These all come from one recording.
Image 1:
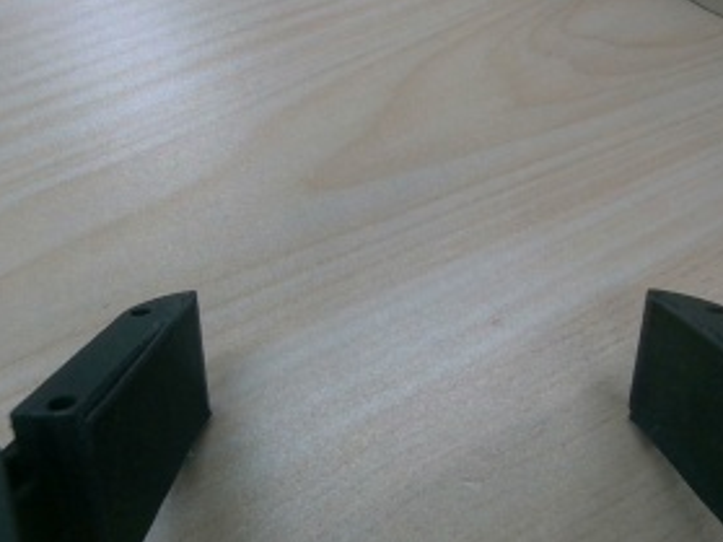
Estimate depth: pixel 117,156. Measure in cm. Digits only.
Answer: 13.5
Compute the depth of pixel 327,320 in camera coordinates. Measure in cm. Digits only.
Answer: 11.3
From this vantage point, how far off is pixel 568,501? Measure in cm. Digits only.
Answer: 9.4
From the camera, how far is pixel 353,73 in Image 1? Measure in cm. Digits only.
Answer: 14.9
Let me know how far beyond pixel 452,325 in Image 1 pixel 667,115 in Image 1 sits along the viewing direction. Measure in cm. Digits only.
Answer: 2.9
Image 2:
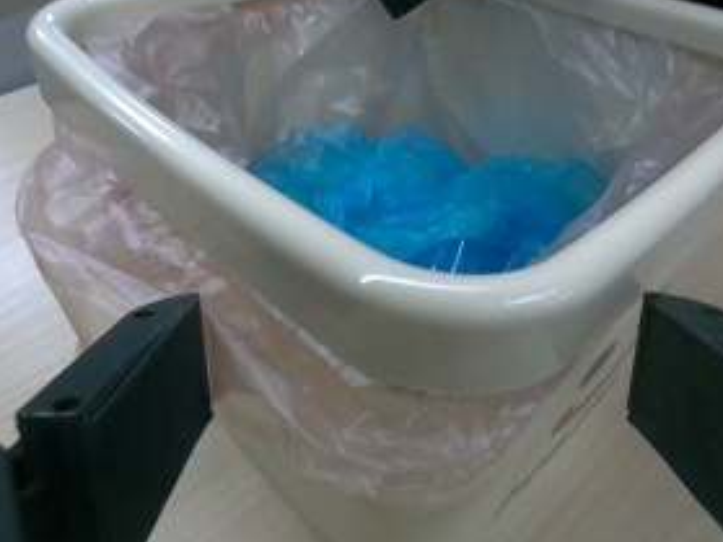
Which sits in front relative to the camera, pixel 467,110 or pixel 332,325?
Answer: pixel 332,325
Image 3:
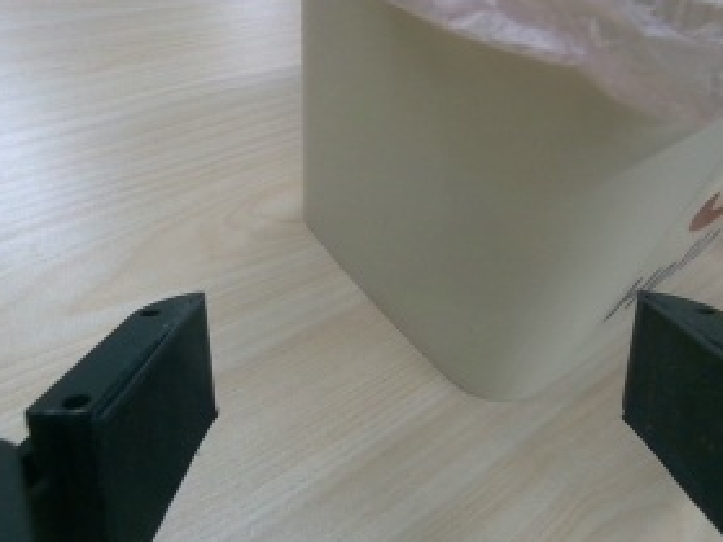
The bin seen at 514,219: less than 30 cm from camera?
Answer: Yes.
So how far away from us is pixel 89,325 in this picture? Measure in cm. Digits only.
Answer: 21.0
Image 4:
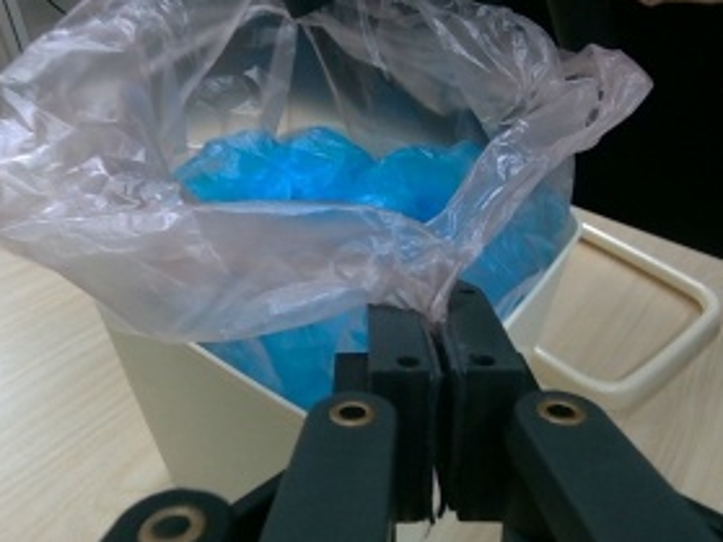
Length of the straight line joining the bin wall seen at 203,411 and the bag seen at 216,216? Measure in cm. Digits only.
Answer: 10.4
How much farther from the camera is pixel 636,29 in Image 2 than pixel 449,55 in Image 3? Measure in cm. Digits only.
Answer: 2.9
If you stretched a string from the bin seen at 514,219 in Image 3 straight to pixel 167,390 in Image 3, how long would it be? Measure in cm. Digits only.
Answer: 10.5
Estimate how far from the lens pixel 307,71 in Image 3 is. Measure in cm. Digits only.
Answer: 21.0
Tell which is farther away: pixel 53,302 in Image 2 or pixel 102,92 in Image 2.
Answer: pixel 53,302 in Image 2
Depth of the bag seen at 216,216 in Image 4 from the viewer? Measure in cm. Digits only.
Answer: 11.2
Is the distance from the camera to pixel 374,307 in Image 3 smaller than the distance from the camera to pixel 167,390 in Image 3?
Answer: No.
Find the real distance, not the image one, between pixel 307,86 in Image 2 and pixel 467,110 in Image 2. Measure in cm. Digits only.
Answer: 6.6
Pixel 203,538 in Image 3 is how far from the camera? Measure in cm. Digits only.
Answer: 16.3
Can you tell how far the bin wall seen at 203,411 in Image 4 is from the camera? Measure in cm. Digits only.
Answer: 19.4
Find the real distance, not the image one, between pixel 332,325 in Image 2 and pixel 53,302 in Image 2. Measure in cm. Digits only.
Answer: 25.6
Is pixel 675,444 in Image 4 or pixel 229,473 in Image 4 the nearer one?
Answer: pixel 229,473 in Image 4
